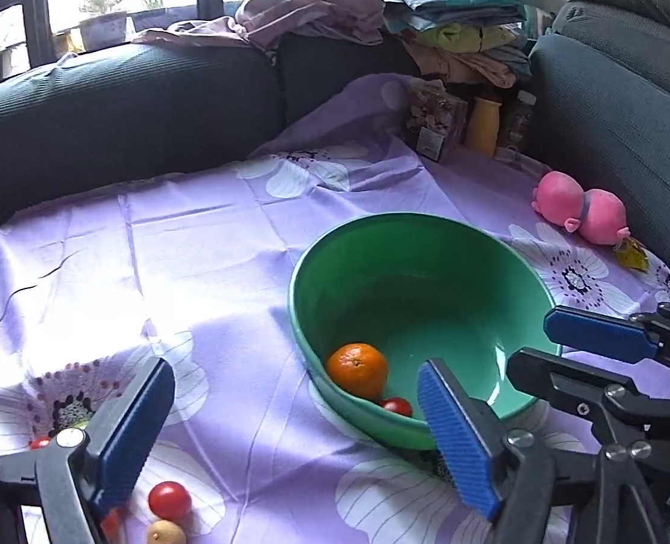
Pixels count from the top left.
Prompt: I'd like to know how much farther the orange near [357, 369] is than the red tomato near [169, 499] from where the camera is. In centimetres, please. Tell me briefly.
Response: Just about 6.9 centimetres.

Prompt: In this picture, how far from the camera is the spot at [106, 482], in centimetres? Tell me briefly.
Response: Approximately 5.9 centimetres.

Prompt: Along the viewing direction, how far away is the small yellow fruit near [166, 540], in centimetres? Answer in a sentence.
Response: I'd estimate 15.6 centimetres.

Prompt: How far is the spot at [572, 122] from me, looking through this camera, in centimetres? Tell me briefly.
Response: Estimated at 58.8 centimetres.

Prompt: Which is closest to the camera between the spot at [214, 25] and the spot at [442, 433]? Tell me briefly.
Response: Closer: the spot at [442, 433]

